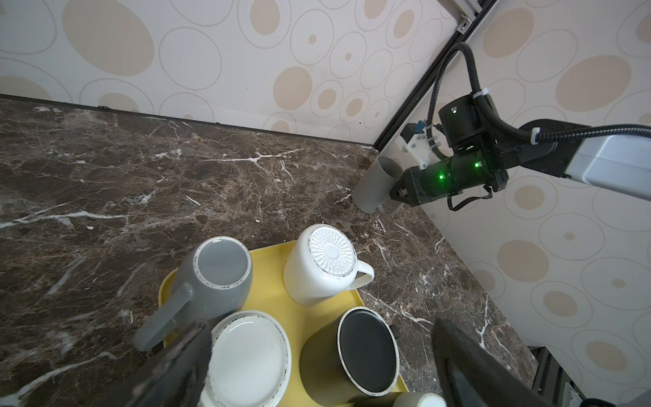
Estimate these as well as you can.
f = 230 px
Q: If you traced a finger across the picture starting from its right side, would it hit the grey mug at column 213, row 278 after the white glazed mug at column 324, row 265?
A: yes
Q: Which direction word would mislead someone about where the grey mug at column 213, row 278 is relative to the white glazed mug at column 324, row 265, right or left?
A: right
